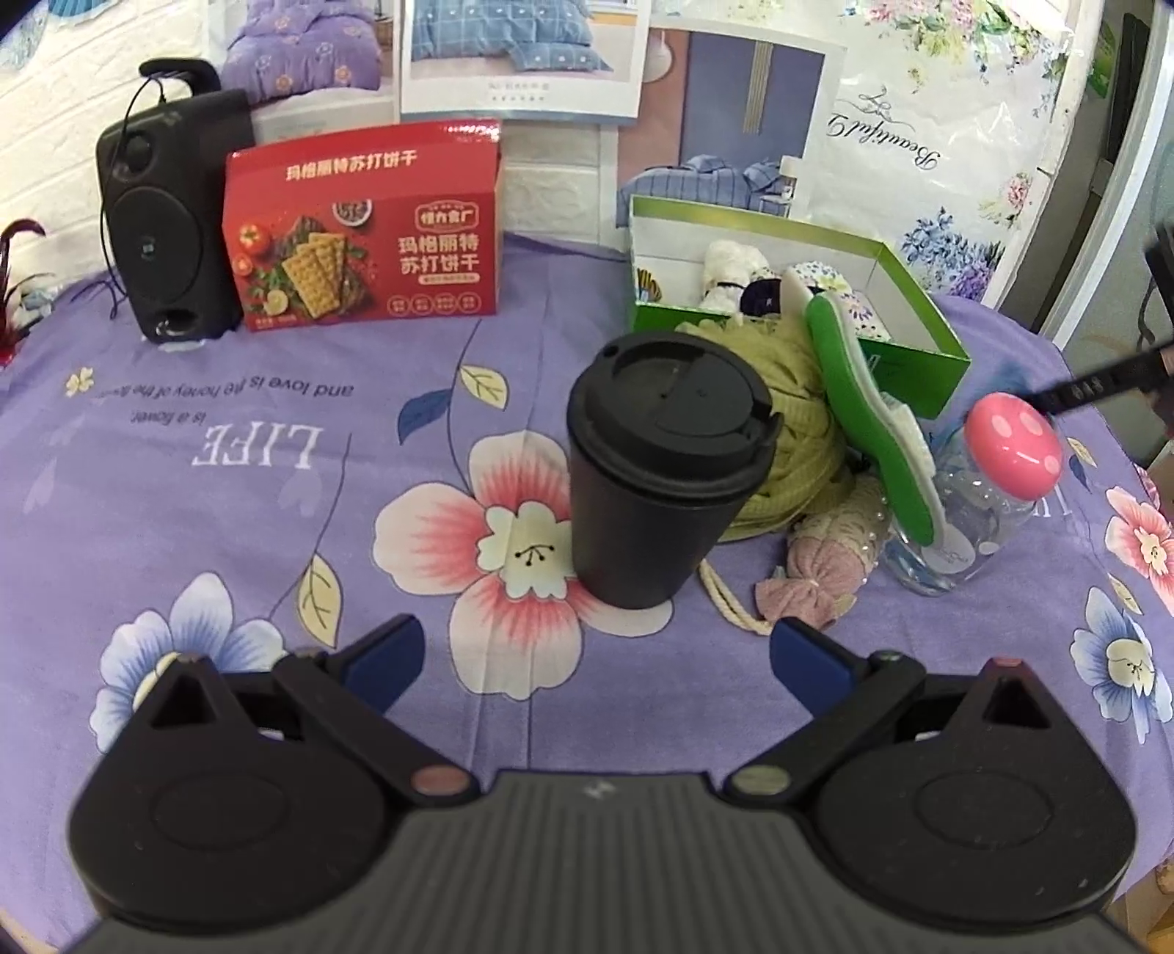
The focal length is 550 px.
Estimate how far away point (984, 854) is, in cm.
3.8
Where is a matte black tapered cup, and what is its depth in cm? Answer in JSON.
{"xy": [670, 422], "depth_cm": 19.4}
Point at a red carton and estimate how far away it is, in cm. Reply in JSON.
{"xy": [381, 220], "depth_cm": 35.3}
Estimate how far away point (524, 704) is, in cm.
23.5
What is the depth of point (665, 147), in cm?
43.9
